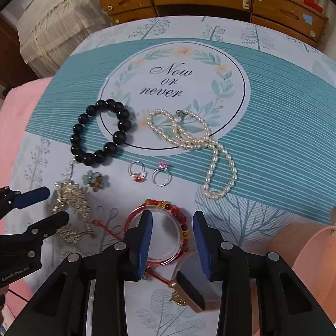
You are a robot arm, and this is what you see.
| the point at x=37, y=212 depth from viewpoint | 184 mm |
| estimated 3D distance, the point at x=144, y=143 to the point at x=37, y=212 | 211 mm |
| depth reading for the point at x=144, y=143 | 165 mm |
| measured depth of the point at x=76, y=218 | 162 mm |
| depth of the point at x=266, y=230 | 117 mm |
